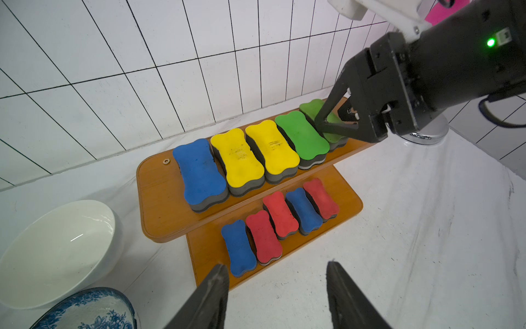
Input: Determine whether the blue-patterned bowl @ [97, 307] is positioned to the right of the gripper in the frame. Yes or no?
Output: No
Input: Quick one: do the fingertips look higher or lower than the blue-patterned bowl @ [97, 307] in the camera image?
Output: Higher
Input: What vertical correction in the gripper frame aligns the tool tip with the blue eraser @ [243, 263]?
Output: 13.7 centimetres down
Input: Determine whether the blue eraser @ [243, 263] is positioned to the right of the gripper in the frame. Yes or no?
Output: No
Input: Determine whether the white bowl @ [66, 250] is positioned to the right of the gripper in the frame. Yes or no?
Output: No
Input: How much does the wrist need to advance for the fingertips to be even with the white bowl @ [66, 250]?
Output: 12.1 centimetres
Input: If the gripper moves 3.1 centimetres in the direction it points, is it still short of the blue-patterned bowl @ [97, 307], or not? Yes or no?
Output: Yes
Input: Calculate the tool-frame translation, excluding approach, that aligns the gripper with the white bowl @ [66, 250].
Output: 29.2 centimetres left, then 13.1 centimetres down
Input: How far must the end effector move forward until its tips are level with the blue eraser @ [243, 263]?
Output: 10.5 centimetres
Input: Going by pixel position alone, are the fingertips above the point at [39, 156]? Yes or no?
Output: No
